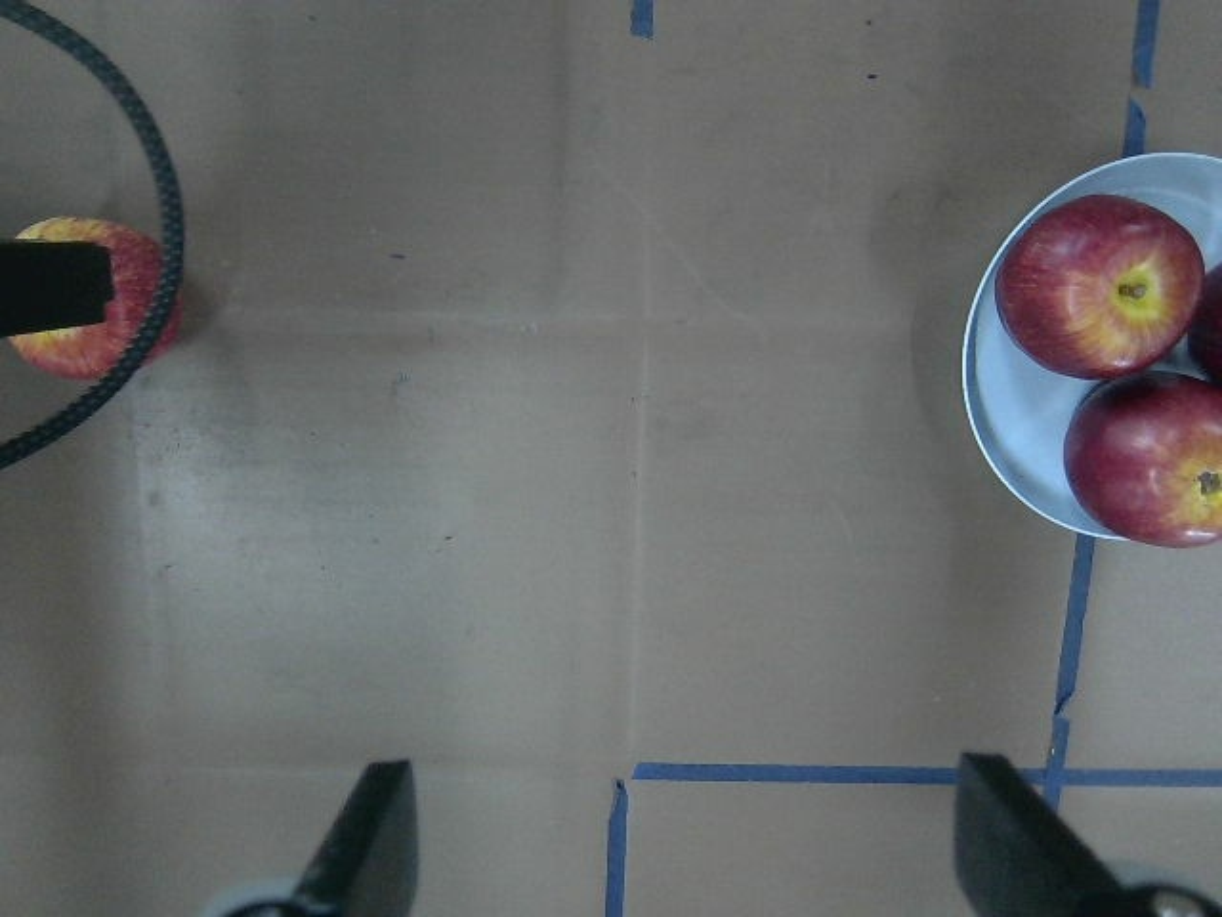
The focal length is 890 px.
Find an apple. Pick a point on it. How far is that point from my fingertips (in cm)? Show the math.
Where the fingertips would meet: pixel (680, 781), depth ≈ 16.0 cm
Apple: pixel (1100, 277), depth ≈ 36.3 cm
Ahead = object depth - fingertip depth = 36.3 - 16.0 = 20.3 cm
Right of the fingertips ≈ 18.8 cm
Down from the fingertips ≈ -13.3 cm
Total distance = sqrt(ahead^2 + right^2 + down^2) = sqrt(20.3^2 + 18.8^2 + (-13.3)^2) = 30.7 cm
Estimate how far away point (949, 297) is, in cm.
43.3
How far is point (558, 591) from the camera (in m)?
0.46
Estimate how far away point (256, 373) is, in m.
0.44
